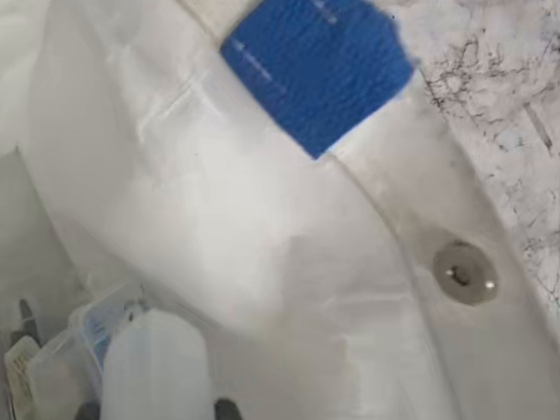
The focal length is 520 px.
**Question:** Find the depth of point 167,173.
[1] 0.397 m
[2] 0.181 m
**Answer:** 2

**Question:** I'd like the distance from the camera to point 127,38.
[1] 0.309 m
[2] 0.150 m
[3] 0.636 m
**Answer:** 2

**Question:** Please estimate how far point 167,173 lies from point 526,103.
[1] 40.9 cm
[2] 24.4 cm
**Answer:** 1

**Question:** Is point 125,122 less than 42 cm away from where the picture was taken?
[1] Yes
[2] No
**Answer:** 1

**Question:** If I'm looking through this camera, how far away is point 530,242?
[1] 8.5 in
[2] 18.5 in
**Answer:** 2

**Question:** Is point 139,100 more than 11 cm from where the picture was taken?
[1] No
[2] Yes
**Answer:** 2

